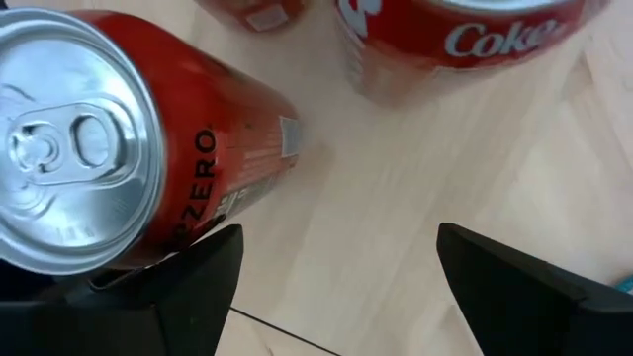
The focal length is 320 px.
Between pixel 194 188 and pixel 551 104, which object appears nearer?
pixel 194 188

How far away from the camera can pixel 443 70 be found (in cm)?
6.8

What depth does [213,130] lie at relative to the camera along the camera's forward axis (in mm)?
78

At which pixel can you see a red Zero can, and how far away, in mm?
(89, 148), 68 mm

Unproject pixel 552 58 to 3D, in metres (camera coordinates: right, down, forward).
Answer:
(0.117, -0.059, 0.155)

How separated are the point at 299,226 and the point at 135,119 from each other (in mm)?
129

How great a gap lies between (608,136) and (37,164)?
0.270 metres

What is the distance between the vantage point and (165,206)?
6.9cm

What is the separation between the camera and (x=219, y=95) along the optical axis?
0.272 feet

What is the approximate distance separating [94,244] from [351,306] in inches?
5.88

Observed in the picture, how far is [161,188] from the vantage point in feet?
0.220

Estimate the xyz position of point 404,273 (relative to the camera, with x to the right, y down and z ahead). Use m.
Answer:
(0.051, 0.053, 0.181)

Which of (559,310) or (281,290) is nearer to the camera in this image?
(559,310)

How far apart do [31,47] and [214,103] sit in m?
0.038

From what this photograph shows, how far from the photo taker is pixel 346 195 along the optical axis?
179 mm

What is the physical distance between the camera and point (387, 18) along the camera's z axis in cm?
5.8

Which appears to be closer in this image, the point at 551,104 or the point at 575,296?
the point at 575,296

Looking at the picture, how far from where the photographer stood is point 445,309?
180mm
